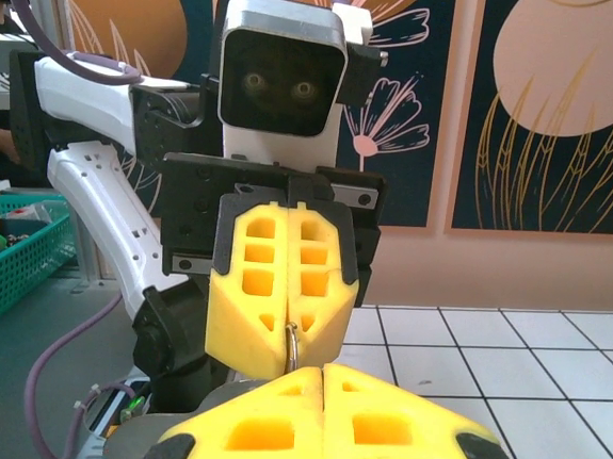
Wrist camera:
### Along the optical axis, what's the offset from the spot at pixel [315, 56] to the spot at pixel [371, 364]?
0.397 meters

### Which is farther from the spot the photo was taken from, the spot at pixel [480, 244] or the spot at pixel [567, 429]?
the spot at pixel [480, 244]

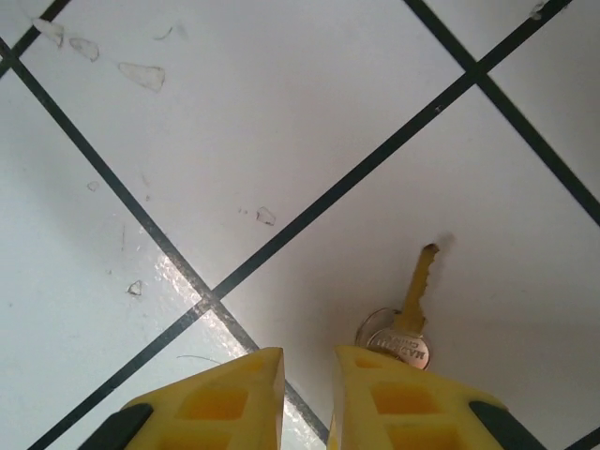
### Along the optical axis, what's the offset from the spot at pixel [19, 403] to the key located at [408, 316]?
-0.020 meters

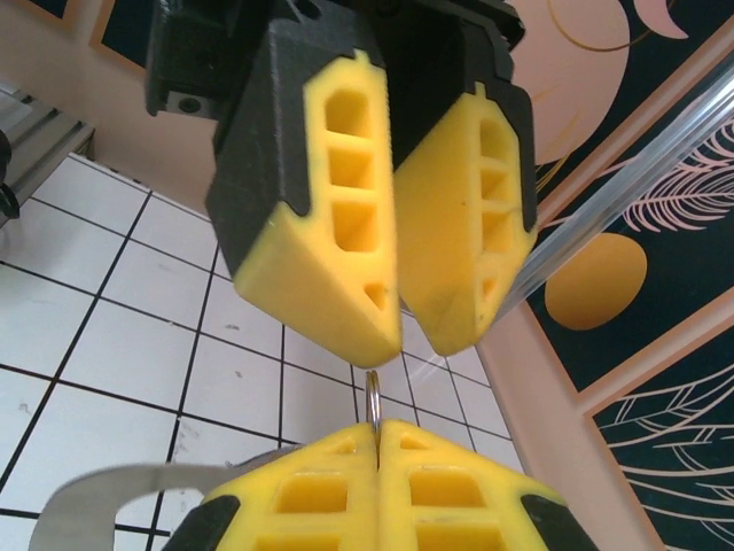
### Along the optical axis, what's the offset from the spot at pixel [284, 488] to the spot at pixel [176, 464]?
0.296 meters

